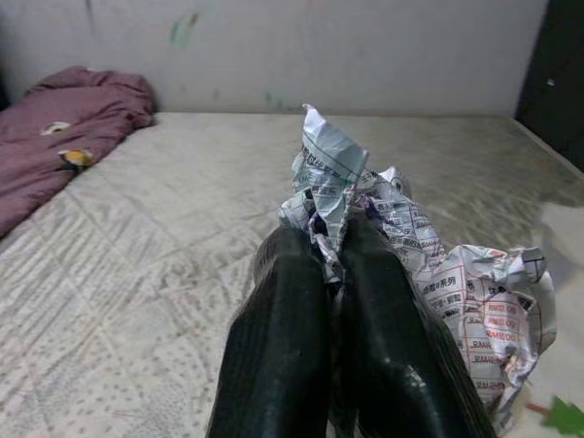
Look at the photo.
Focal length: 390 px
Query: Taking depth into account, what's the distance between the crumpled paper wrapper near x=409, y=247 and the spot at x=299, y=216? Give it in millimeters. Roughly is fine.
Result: 34
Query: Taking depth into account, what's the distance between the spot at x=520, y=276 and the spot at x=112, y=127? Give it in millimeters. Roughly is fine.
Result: 1259
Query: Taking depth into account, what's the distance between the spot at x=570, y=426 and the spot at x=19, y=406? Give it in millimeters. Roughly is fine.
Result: 582
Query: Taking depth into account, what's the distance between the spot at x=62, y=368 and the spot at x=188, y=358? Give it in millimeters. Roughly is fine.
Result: 166
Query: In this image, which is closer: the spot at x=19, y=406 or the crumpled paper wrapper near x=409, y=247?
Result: crumpled paper wrapper near x=409, y=247
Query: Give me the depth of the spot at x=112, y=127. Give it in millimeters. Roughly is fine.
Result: 1170
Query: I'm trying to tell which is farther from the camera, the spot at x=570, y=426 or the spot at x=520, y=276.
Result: spot at x=570, y=426
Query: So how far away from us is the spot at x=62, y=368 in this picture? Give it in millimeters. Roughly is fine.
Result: 530
